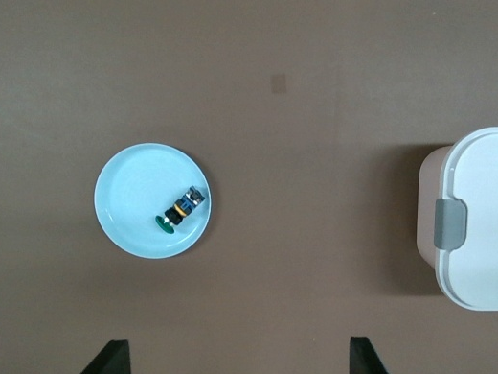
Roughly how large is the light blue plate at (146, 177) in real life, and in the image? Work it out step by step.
Physical span ≈ 18.7 cm
Opposite edges: (95, 200), (211, 200)
Span in pixels = 211 − 95 = 116 px
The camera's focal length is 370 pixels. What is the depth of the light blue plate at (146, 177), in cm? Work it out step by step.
Distance from the camera = focal length × physical span / span in pixels = 370 × 18.7 / 116 = 59.6 cm
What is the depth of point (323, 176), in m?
0.609
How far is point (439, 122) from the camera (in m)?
0.598
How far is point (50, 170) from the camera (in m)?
0.602
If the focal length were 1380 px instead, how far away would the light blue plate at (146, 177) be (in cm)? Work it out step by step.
Distance from the camera = focal length × physical span / span in pixels = 1380 × 18.7 / 116 = 222.5 cm
